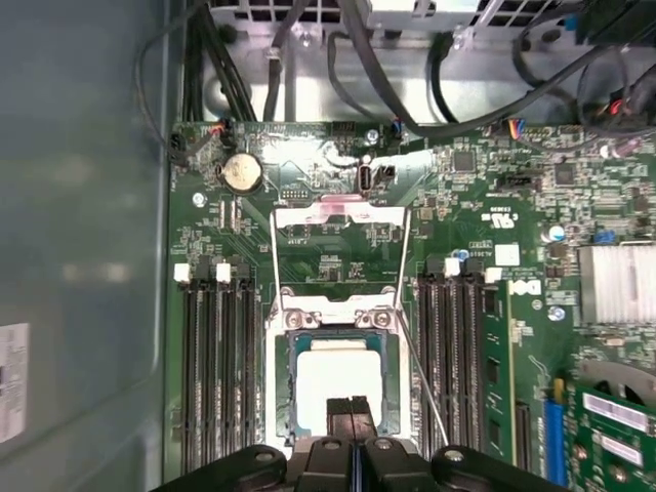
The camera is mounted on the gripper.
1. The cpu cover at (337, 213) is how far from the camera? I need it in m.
0.222 metres.
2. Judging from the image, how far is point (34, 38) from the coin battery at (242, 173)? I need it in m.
0.109 metres.
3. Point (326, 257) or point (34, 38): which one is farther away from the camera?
Point (326, 257).
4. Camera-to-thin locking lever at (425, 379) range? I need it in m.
0.214 metres.
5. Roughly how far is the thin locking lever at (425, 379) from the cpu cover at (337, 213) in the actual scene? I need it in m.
0.100 metres.
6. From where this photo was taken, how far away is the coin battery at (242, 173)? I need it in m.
0.217 metres.
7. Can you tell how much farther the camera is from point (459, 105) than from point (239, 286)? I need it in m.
0.036 metres.
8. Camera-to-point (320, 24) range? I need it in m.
0.238 metres.
